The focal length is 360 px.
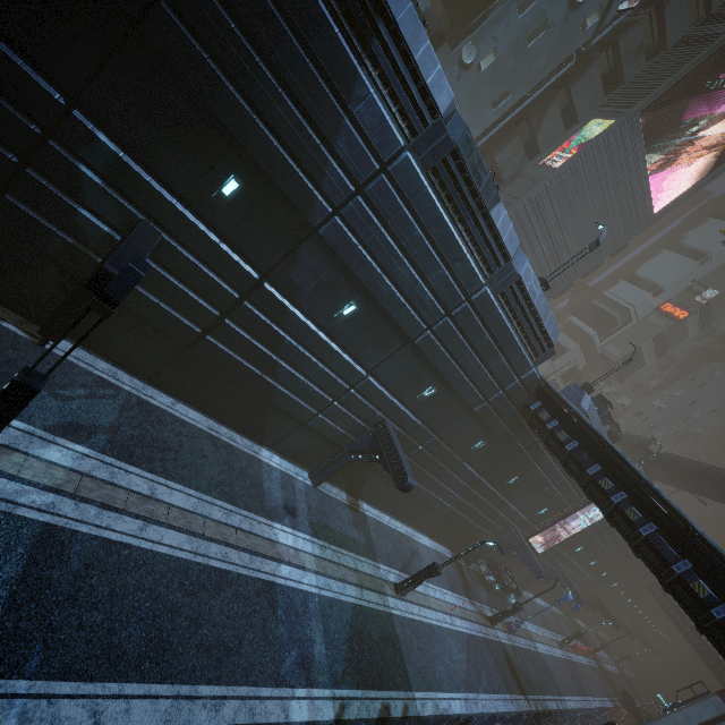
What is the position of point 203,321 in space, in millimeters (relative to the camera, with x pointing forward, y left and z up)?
(12289, 5396, 1402)

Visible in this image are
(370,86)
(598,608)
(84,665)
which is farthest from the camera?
(598,608)

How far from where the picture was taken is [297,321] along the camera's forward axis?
43.1 feet

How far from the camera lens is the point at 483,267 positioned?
14234 millimetres

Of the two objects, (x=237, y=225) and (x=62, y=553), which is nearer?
(x=62, y=553)

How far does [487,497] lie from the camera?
24234 millimetres

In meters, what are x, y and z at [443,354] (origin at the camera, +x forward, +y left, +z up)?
(15.77, -3.52, 0.37)

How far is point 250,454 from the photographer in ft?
51.1

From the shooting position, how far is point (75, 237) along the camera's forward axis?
1005 cm

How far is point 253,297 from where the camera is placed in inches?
481

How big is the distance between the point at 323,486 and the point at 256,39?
17.3 meters

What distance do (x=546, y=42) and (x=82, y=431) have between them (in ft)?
96.3

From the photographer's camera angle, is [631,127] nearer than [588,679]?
Yes

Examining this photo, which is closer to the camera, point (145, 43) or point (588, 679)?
point (145, 43)

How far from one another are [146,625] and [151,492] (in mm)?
3453

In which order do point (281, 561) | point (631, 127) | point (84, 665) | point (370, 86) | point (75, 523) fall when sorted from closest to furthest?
1. point (84, 665)
2. point (75, 523)
3. point (370, 86)
4. point (281, 561)
5. point (631, 127)

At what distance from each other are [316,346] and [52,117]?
9.30 meters

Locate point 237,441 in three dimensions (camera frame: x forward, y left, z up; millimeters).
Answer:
(15406, 5320, -3346)

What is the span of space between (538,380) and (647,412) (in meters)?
51.8

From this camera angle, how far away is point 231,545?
11.9m

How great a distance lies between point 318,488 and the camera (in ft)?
59.8

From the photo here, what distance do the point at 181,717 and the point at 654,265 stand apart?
6018 cm

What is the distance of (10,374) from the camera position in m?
9.59
